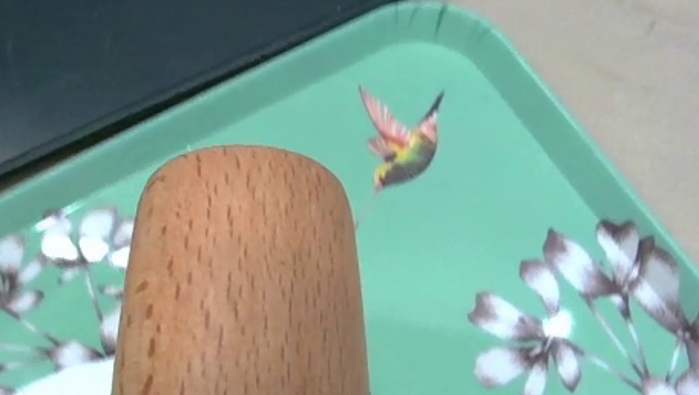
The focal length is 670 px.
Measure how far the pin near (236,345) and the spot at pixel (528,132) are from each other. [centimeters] roughly 26.8 cm
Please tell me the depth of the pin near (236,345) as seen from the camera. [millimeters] roughly 79 mm
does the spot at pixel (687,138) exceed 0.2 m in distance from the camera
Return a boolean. true
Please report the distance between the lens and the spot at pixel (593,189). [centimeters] roughly 31.7 cm
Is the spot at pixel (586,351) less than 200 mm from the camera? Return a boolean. false
